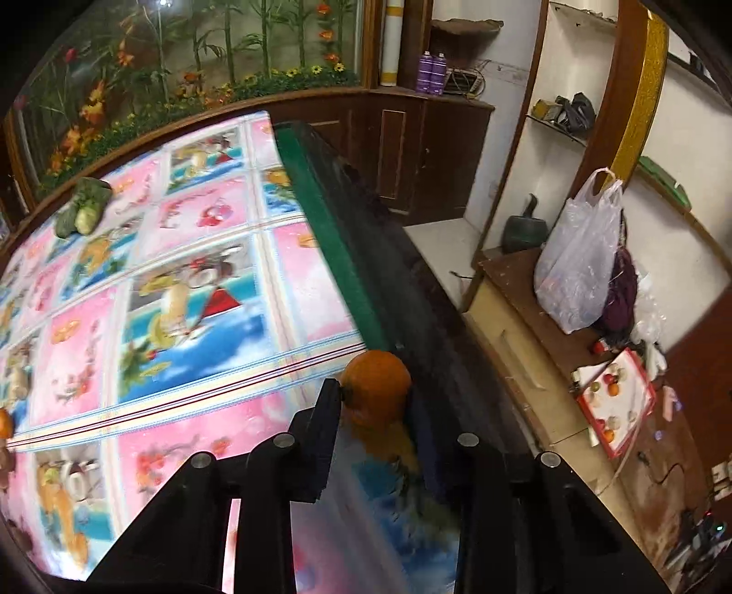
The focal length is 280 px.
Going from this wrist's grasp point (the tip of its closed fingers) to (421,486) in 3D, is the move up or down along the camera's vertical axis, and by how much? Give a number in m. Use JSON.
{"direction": "down", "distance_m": 0.045}

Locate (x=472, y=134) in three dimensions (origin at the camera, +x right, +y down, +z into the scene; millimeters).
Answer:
(497, -895, 1131)

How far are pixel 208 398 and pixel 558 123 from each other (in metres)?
1.13

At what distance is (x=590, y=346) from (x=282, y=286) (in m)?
0.84

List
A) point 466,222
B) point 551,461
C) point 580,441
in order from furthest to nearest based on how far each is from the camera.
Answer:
point 466,222 > point 580,441 > point 551,461

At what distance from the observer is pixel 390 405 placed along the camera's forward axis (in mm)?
114

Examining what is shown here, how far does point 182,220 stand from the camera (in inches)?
9.54

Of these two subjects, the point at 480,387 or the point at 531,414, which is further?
the point at 531,414

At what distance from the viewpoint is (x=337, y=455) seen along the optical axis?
0.402 ft

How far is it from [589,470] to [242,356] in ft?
3.05

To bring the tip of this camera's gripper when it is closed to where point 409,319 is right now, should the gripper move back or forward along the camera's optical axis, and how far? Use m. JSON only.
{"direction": "forward", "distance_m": 0.046}

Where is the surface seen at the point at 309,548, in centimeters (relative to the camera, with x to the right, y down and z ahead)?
(-2.8, 10.6, 9.1)

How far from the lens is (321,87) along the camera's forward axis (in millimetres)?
898

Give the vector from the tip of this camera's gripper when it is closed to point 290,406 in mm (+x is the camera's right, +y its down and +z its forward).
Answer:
(-44, 12, 8)

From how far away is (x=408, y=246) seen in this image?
0.22m

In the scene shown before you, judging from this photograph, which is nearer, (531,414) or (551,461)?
(551,461)

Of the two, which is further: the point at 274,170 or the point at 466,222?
the point at 466,222

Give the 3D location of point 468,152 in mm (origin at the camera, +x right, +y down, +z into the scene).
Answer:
(489, -829, 1215)

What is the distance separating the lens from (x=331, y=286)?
191 millimetres

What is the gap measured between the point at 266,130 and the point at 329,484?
46.6 centimetres

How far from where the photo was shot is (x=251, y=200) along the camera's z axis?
10.32 inches

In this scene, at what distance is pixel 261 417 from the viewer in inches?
5.21

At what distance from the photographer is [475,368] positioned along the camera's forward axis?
15.6 cm

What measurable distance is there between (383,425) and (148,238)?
0.30 metres

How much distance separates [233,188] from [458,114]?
3.951 ft

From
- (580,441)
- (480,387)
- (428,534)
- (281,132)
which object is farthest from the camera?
(580,441)

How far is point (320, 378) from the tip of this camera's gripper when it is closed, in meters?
0.04
